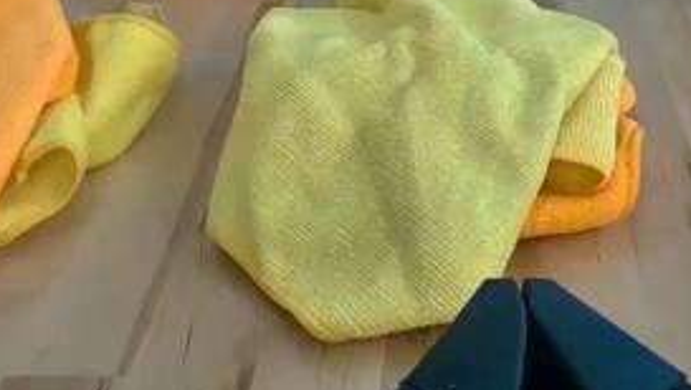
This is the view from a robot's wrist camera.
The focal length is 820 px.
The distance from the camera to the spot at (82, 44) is 41.2 cm.
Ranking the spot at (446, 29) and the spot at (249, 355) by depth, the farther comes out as the spot at (446, 29).
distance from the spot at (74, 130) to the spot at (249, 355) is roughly 13.9 cm
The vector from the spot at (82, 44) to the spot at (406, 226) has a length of 20.4 cm.
